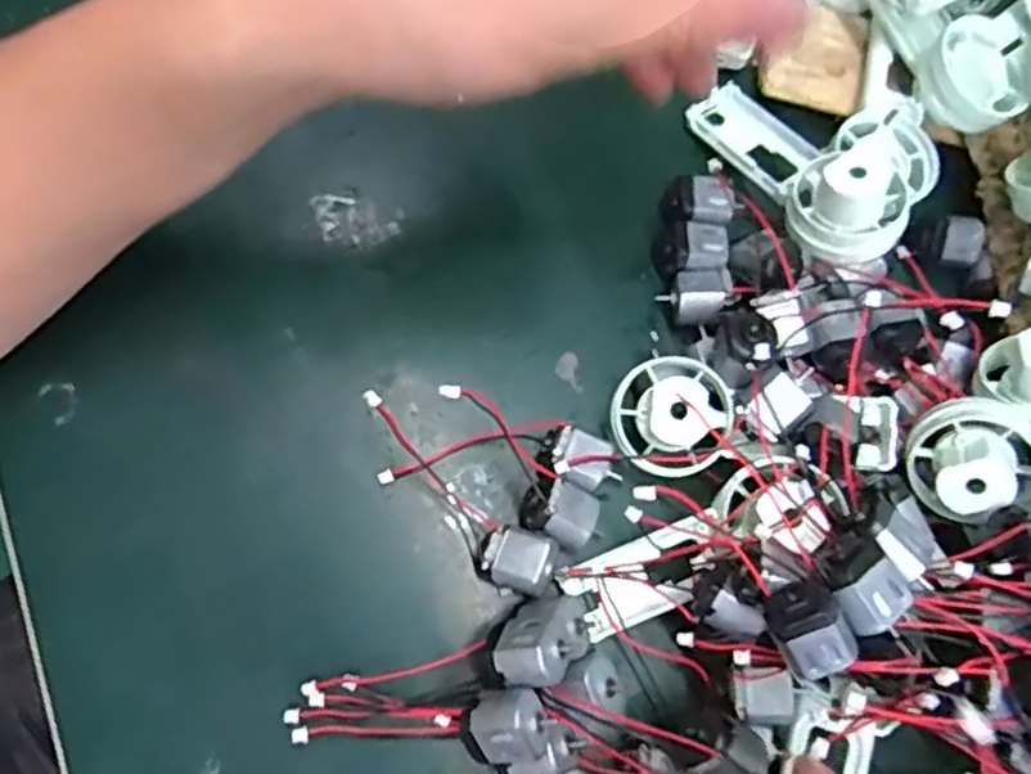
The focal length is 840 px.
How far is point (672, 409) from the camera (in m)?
0.27
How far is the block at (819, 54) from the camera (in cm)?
33.5
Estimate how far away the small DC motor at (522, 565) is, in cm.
27.4
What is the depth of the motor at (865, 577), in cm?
23.3
